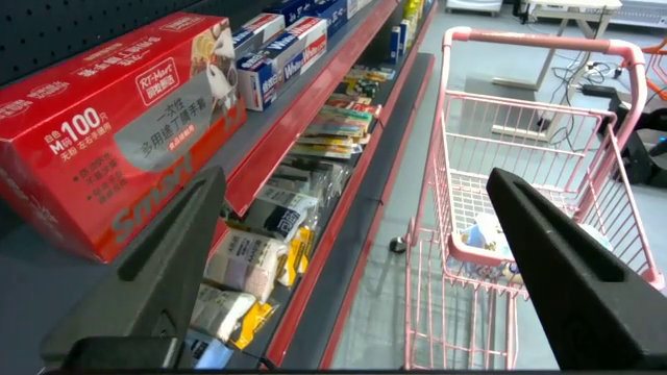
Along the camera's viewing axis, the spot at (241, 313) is 657 millimetres out.
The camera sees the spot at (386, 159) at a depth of 1620 millimetres.
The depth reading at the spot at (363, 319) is 1196 millimetres.
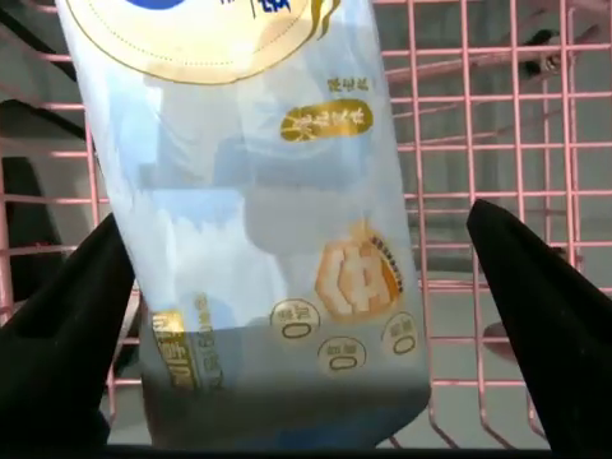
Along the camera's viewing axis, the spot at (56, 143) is 568 millimetres out.
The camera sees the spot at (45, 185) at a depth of 564 millimetres.
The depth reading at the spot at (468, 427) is 779 millimetres.
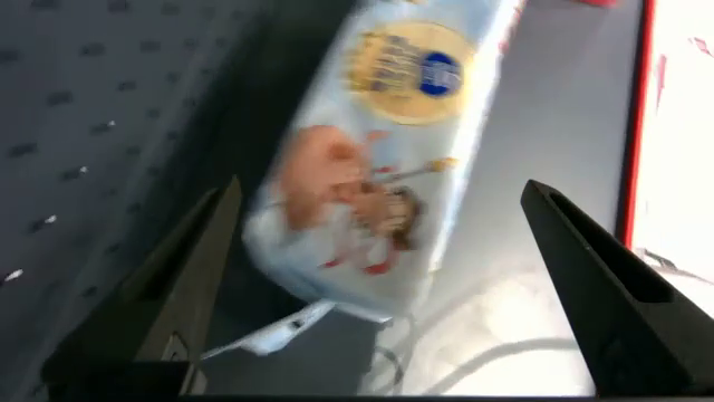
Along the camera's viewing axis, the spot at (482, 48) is 169 millimetres out.
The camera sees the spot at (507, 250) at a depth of 236 millimetres.
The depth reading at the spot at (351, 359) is 221 millimetres.
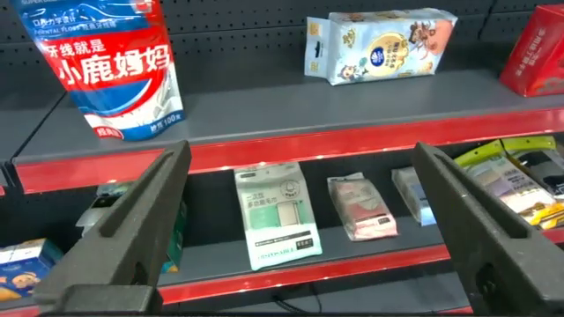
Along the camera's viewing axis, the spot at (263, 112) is 443 millimetres out.
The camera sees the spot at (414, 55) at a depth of 497 millimetres.
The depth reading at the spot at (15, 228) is 748 millimetres.
